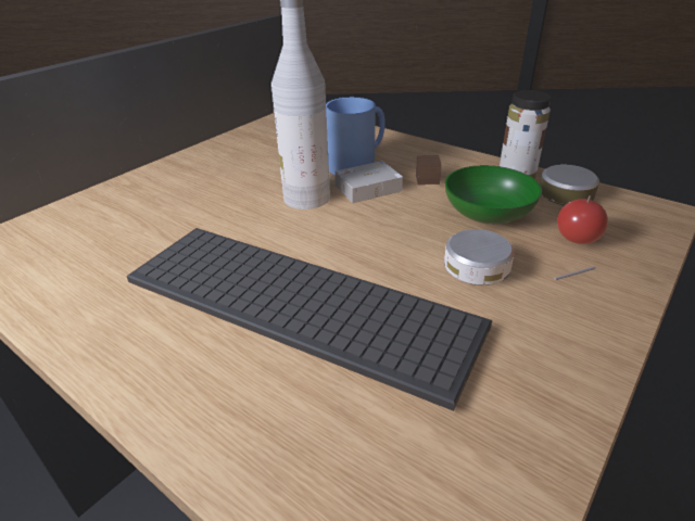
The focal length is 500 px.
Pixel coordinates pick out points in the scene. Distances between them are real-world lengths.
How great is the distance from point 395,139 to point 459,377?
0.64m

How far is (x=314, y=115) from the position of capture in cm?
71.4

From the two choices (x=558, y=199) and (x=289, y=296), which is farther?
(x=558, y=199)

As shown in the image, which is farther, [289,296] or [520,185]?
[520,185]

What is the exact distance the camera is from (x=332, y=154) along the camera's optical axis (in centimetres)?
87.2

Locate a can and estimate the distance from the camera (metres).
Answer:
(479, 257), 0.618 metres

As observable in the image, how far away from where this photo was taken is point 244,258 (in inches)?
25.90

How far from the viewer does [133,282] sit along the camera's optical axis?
0.64 m

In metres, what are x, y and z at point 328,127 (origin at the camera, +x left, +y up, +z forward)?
(0.032, 0.225, 0.852)

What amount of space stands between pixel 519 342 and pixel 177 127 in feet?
2.46

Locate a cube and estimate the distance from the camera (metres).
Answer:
[428,169], 0.838 metres

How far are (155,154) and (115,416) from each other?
23.75 inches

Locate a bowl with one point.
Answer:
(492, 193)

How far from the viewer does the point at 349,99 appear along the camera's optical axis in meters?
0.88

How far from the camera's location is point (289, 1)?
2.110 ft

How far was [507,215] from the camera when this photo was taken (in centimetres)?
69.8

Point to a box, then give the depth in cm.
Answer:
(368, 181), 80.6 cm

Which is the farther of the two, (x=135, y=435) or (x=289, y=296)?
(x=289, y=296)

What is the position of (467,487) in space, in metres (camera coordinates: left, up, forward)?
(-0.099, -0.187, 0.415)

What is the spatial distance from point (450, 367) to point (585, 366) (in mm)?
145

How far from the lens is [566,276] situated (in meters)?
0.64
